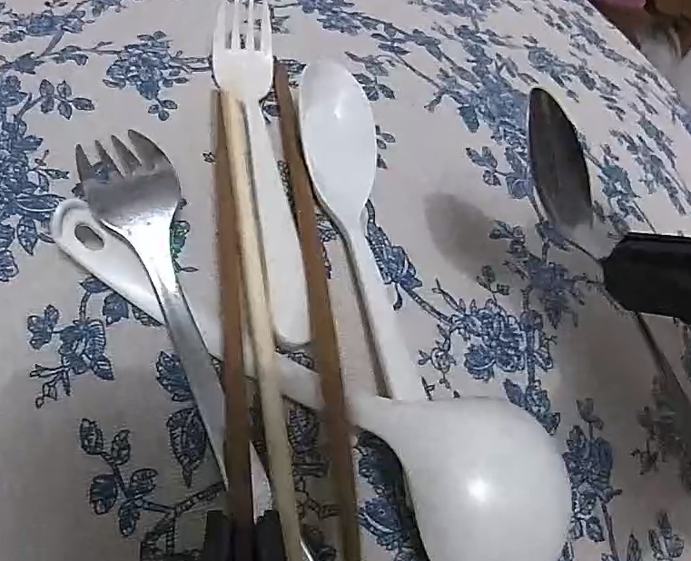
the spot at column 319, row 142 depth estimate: 7.4 inches
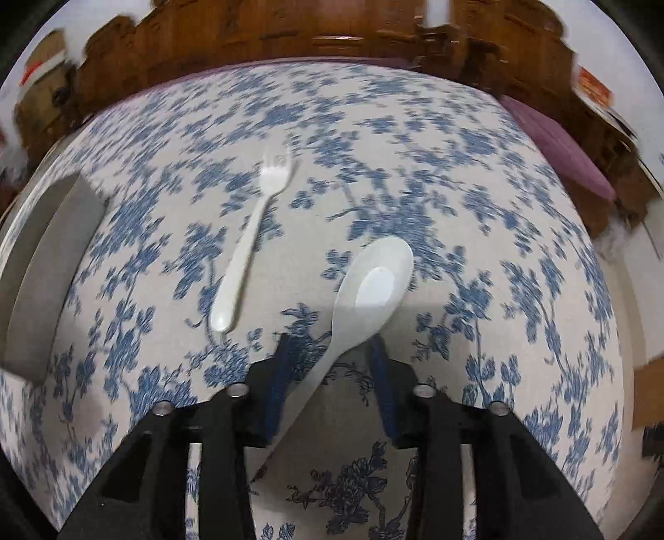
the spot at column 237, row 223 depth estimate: 6.6 inches
